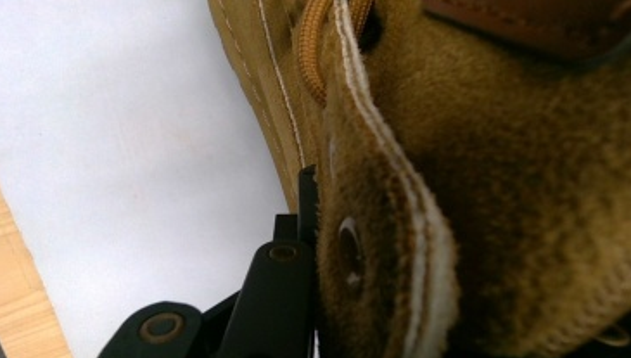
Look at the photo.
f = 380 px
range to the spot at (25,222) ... 0.180 m
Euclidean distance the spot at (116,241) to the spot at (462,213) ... 0.179 m
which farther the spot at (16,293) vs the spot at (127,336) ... the spot at (16,293)
